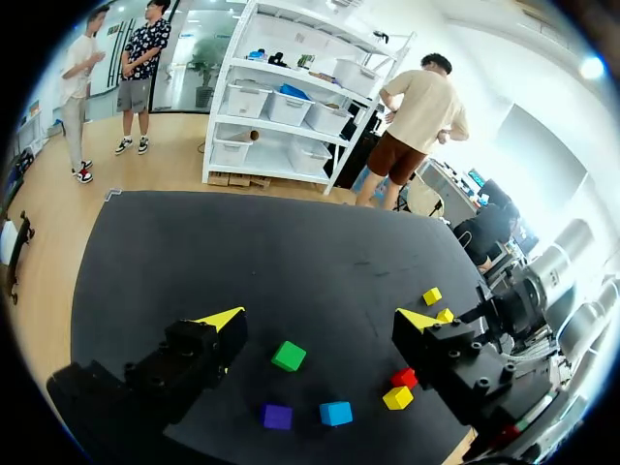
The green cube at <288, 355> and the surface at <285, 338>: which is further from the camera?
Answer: The surface at <285, 338>
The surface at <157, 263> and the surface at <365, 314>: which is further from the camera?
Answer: The surface at <365, 314>
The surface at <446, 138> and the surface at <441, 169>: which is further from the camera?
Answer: The surface at <441, 169>
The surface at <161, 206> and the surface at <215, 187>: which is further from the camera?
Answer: The surface at <215, 187>
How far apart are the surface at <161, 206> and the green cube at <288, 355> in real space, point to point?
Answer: Around 338 mm
